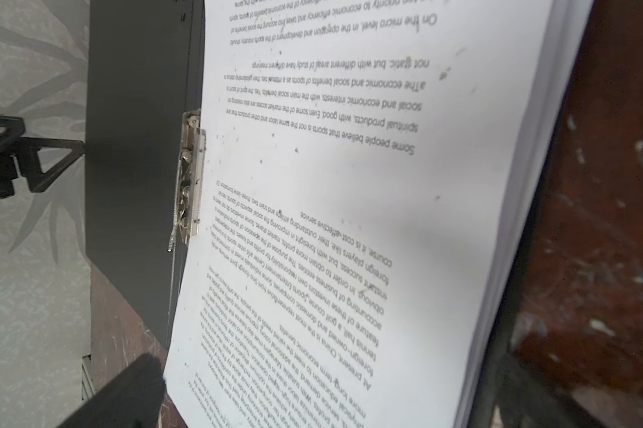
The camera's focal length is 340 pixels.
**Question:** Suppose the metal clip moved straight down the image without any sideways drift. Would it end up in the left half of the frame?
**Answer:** Yes.

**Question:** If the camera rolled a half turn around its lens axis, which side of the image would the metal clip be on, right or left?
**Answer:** Right.

